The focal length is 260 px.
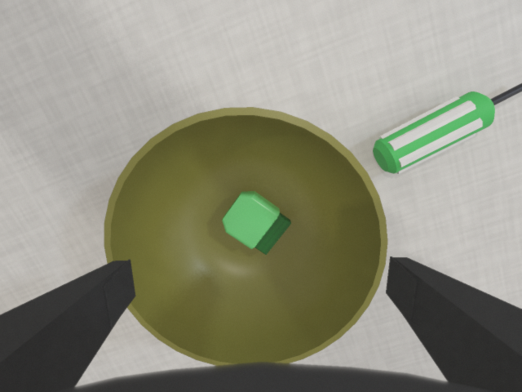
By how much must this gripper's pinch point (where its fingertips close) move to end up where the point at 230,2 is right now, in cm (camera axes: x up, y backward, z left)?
(13.0, -4.7, 1.6)

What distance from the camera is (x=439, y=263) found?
17.5cm

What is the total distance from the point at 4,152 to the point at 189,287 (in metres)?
0.139

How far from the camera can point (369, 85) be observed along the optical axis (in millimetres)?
149

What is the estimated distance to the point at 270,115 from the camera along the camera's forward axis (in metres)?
0.105

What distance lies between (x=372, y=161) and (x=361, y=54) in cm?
6.0

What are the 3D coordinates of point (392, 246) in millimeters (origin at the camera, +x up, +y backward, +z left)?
(-33, -173, -86)

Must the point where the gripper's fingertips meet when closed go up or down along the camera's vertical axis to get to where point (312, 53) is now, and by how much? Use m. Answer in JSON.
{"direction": "up", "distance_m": 0.106}

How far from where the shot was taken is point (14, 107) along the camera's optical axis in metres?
0.154

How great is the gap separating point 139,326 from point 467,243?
231 millimetres

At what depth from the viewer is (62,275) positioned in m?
0.181

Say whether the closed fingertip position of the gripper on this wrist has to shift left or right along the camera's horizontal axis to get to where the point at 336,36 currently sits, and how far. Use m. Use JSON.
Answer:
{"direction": "right", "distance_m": 0.041}

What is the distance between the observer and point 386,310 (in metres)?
0.185

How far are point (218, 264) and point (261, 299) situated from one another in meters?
0.035

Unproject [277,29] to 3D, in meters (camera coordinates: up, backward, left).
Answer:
(0.090, -0.142, -0.009)

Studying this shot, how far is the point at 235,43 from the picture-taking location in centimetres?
14.4

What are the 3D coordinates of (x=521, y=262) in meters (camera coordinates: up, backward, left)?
(-0.044, -0.174, -0.171)

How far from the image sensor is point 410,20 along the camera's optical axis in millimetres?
140

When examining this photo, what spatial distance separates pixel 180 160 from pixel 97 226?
3.26 inches

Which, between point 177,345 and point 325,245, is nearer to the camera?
point 177,345

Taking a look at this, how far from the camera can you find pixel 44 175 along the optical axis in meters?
0.164

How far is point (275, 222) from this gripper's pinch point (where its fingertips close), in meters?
0.065

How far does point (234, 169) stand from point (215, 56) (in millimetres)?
63
